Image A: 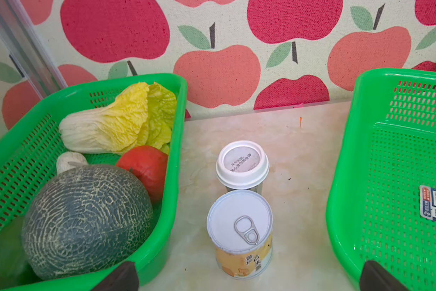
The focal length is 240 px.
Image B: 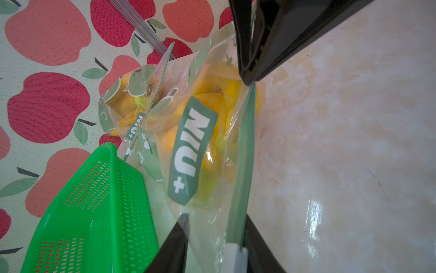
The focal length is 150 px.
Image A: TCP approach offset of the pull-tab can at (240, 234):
12.1 cm
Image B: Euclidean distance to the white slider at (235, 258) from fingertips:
3.6 cm
